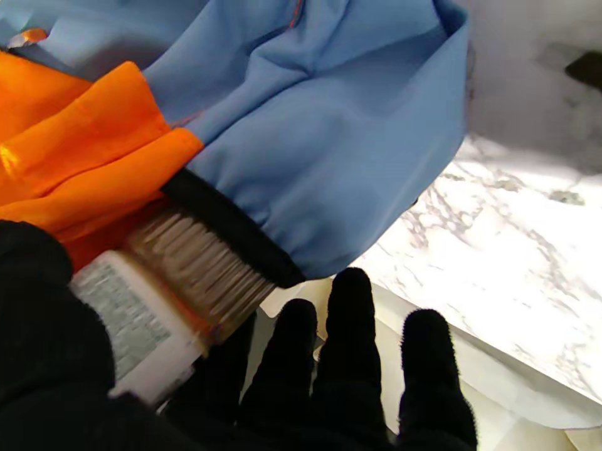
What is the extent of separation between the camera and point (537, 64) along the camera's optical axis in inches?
5.29

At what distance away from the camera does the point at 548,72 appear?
134mm

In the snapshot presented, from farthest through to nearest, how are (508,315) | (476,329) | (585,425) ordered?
(585,425) > (476,329) > (508,315)

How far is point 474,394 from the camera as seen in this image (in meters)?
0.565

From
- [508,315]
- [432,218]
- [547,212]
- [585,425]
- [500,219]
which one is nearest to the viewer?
[547,212]

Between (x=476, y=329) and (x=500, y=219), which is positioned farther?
(x=476, y=329)

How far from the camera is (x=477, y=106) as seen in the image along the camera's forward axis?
0.537 feet

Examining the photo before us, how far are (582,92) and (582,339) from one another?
212 mm

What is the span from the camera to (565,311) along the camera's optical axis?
0.251 metres

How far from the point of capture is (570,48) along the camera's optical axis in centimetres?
12.4

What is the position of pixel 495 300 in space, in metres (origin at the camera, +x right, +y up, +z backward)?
(0.161, -0.064, -0.307)

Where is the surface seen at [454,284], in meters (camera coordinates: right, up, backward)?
(0.138, -0.054, -0.331)

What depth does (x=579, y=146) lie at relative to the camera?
15.0cm

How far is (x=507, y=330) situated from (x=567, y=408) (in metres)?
0.287

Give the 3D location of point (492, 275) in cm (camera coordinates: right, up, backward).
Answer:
(14.3, -3.9, -27.7)

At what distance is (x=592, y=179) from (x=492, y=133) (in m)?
0.043

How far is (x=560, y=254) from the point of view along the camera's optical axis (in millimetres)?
209

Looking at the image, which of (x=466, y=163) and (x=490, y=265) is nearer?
(x=466, y=163)

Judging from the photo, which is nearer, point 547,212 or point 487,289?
point 547,212

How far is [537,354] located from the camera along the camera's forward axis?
339 mm

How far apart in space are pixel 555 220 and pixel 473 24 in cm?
11.0

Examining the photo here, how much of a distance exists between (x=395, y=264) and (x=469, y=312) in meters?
0.085
